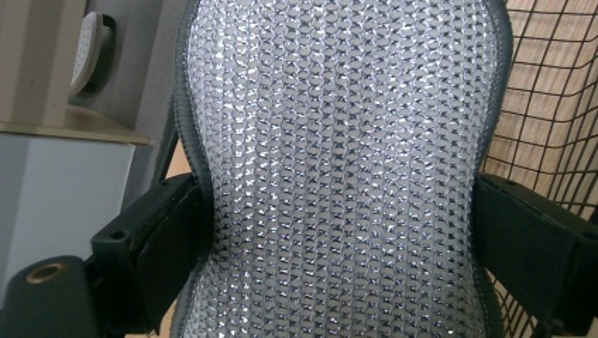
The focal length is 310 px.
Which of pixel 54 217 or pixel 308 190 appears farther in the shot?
pixel 54 217

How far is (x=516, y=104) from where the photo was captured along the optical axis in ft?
0.536

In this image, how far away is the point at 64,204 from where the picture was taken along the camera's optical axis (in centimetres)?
110.3

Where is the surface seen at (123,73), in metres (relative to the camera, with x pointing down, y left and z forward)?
(-0.449, 0.827, 1.430)

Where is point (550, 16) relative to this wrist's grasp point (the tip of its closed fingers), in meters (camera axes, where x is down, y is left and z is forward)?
(-0.086, -0.120, 0.043)

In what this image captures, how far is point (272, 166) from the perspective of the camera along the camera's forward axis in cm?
7.9

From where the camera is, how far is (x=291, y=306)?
8.0 cm

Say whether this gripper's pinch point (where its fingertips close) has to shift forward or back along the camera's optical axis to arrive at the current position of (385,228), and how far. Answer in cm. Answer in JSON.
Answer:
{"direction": "back", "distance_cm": 3.3}

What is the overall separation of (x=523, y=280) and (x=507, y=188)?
0.072ft

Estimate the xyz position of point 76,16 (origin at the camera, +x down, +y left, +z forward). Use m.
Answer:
(-0.502, 0.728, 0.994)

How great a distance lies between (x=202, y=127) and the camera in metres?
0.080

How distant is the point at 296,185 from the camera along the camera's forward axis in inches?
3.11

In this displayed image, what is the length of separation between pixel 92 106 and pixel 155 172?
1.983 ft

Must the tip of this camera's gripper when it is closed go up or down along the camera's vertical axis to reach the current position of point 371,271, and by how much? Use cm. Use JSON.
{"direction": "down", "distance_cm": 1.9}

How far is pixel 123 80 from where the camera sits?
1.429 meters

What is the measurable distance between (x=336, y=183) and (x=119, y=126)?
154.4cm

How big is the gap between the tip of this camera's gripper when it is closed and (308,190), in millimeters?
35

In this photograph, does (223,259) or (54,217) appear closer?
(223,259)

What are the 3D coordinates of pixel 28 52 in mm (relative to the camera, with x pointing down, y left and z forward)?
(-359, 831, 935)

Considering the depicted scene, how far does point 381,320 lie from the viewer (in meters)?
0.081

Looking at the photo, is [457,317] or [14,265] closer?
[457,317]

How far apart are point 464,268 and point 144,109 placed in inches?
58.19

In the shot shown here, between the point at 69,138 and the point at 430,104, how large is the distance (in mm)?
1288

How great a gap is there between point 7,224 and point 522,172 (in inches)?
53.85

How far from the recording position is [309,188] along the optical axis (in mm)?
79
